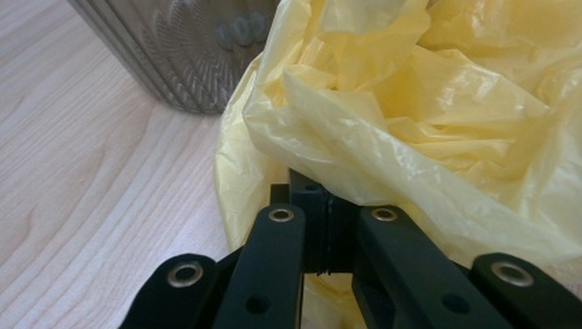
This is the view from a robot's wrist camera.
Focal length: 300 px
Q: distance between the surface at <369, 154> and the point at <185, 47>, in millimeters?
114 millimetres
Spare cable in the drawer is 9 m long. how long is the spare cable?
9 m
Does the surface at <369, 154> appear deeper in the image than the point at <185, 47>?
no
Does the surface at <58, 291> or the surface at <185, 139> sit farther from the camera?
the surface at <185, 139>
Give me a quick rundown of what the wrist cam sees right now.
A crumpled, thin yellow plastic bag fills the right side of the view, with the black gripper fingers right up against it. Behind it at the top left is a greyish, see-through container with a ribbed pattern. Everything sits on a light wood-grain surface.
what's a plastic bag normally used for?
Holding or carrying things, or lining a bin
